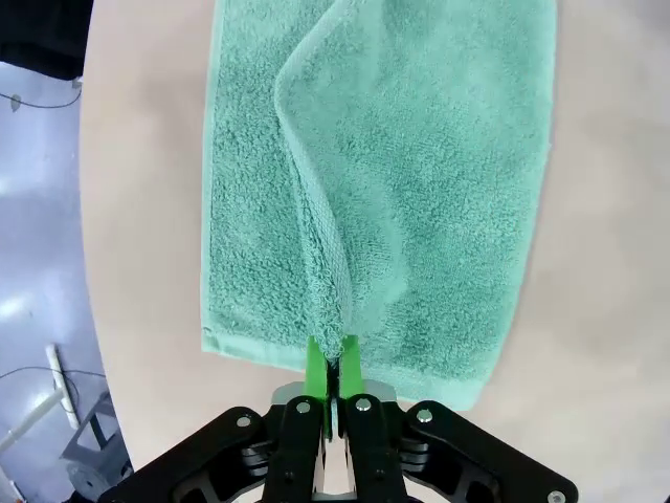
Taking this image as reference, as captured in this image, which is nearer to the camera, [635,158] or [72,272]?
[635,158]

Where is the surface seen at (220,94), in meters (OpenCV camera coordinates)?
(-0.065, -0.093, 0.197)

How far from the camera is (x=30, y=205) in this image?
124.0 centimetres

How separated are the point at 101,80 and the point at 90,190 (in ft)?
0.25

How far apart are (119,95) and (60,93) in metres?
1.39

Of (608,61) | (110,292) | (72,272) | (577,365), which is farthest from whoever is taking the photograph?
(72,272)

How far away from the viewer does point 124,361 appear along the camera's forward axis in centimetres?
25.8

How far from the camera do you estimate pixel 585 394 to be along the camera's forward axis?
22.2 centimetres

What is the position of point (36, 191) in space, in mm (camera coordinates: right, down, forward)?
(-1243, -280, 1219)

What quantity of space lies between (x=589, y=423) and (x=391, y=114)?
0.27 metres

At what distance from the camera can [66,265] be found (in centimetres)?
129.3

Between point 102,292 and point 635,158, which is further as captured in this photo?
point 102,292

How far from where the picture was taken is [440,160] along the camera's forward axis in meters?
0.19

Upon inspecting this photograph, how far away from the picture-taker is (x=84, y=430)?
1.28 m

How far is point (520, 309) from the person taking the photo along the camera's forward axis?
0.21m

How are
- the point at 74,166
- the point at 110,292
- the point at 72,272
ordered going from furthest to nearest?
the point at 72,272
the point at 74,166
the point at 110,292

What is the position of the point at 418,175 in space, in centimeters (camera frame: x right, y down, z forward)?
(4.5, -4.4, 19.5)

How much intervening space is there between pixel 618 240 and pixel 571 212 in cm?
4.3

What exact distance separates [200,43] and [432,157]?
15.1 centimetres

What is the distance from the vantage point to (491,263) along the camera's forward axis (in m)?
0.20

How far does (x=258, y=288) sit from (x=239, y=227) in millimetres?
38

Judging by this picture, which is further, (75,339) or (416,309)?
(75,339)

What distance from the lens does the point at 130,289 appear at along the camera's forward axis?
0.24 meters
